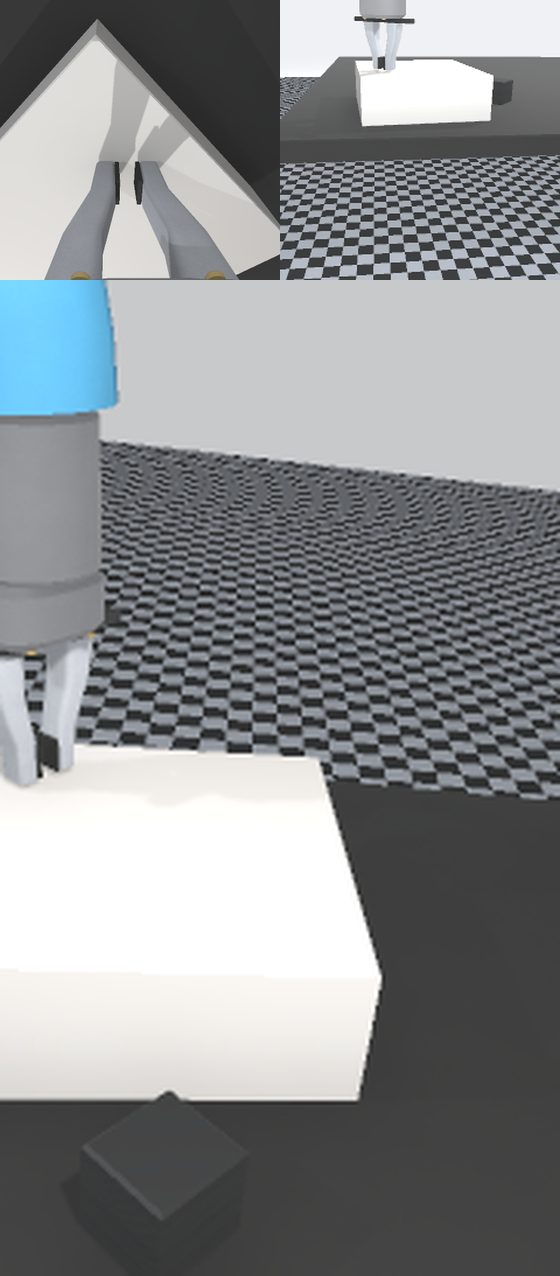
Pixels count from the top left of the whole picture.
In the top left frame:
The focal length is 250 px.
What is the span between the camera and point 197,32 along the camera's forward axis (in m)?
0.169

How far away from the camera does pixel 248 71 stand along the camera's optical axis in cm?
18.9

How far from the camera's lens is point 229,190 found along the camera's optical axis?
0.156m

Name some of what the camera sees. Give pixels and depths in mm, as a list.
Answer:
- box (57, 170): 131 mm

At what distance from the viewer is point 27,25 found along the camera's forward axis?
0.149 meters

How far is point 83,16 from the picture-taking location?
152mm

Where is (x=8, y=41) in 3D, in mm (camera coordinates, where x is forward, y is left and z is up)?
(152, 87, 65)

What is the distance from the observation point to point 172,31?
6.54 inches

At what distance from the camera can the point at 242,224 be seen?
17.5 centimetres

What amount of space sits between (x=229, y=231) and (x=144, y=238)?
0.059 meters

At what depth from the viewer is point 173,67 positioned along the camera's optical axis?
0.179m

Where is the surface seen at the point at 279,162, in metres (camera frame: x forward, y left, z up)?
(0.241, -0.125, -0.021)

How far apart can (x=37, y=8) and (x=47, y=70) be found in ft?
0.126
